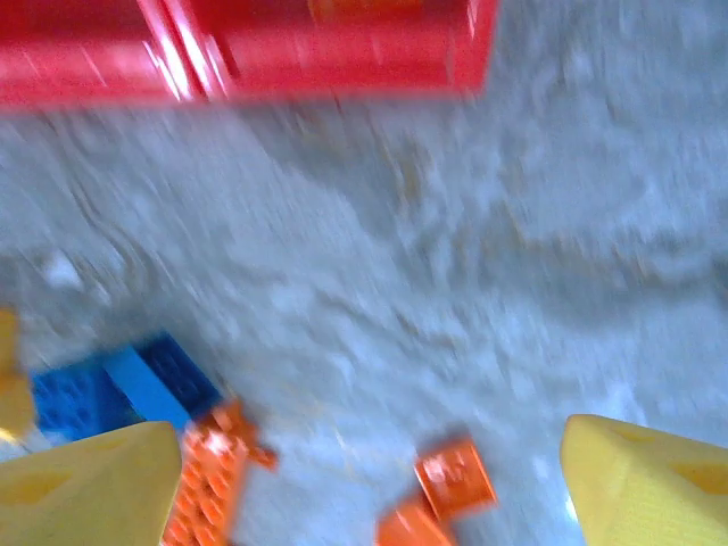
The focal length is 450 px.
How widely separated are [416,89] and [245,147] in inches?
3.67

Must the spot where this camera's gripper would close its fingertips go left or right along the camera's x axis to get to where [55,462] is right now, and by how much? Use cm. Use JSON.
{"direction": "left", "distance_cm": 5.2}

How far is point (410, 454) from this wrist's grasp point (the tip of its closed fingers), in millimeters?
155

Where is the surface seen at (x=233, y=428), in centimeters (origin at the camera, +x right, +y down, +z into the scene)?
(-6.9, 8.1, 23.1)

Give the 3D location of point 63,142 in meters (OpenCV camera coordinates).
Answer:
(-0.164, -0.071, 0.238)

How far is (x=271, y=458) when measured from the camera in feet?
0.794

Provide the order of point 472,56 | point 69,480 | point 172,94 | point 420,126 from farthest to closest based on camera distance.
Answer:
point 420,126 → point 172,94 → point 472,56 → point 69,480

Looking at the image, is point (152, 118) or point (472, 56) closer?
point (472, 56)

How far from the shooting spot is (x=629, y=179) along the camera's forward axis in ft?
0.677

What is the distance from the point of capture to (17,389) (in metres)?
0.248

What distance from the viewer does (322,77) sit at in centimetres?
18.6

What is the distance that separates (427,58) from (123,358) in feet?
0.637

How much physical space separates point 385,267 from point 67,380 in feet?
0.532

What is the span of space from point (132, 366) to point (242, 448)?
0.068m

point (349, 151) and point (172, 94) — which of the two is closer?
point (172, 94)

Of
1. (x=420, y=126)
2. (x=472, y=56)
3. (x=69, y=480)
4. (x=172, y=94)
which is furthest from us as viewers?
(x=420, y=126)

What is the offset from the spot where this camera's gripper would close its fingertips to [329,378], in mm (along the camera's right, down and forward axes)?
(-20, 20, 142)

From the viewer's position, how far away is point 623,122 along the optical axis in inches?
8.03

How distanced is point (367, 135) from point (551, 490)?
0.668ft

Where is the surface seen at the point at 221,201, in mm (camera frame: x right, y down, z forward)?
(-75, -37, 232)

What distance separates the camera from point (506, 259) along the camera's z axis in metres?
0.217

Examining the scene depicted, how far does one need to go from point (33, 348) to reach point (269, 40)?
0.221 meters

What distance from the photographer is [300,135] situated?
0.731 ft

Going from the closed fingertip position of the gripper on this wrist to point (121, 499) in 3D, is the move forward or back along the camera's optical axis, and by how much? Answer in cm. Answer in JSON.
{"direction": "back", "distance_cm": 1.9}

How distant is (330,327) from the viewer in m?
0.232

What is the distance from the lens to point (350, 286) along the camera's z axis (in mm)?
228
